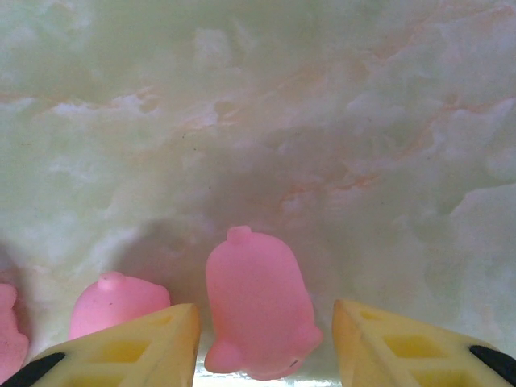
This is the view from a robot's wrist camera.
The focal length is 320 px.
Estimate the camera's range to the pink-topped toy at 13,342. Reply in plain English. The range from the camera to the pink-topped toy at 13,342 is 11 centimetres.
Which way, and how far, should the hand shift sideways to be centered on the pink pig at 118,298? Reply in plain English. The arm's lateral step to align the jaws with the pink pig at 118,298 is 4 centimetres to the left.
Give the two-axis move, ignoring depth, that centers the gripper on the pink-topped toy at 13,342. Reply in plain English. In the wrist camera view, aligning the jaws with the pink-topped toy at 13,342 takes a move of 9 centimetres to the left and 2 centimetres down.
